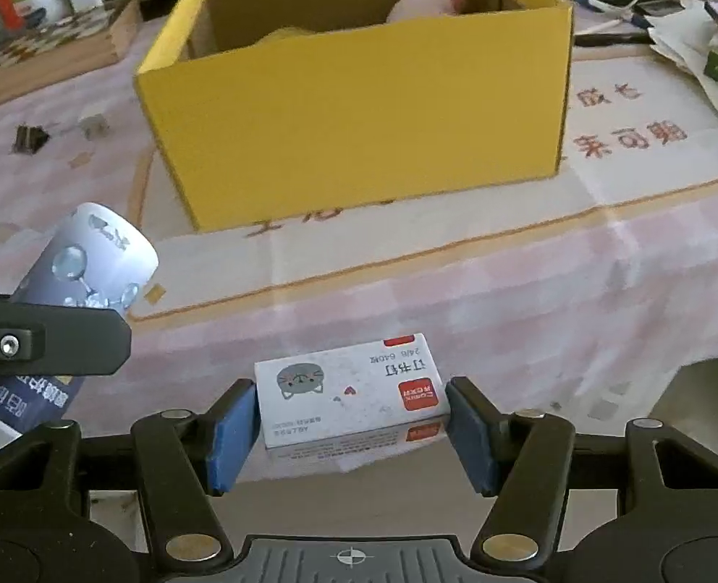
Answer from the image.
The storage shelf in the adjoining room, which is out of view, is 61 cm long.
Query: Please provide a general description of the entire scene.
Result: A gripper with blue-padded fingers is positioned around a small white printed box near the edge of a surface covered with a pink and white checked cloth. A large open yellow box stands behind it, and a pale printed cylindrical item lies to the left. Various other items are partly visible in the background.
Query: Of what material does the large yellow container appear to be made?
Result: Cardboard or stiff paperboard
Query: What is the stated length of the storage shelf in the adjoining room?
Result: The storage shelf is stated to be 61 cm long.
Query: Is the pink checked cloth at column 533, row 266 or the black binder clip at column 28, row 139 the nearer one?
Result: Going with the pink checked cloth.
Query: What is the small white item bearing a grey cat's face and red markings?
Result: It is a small box of staples.
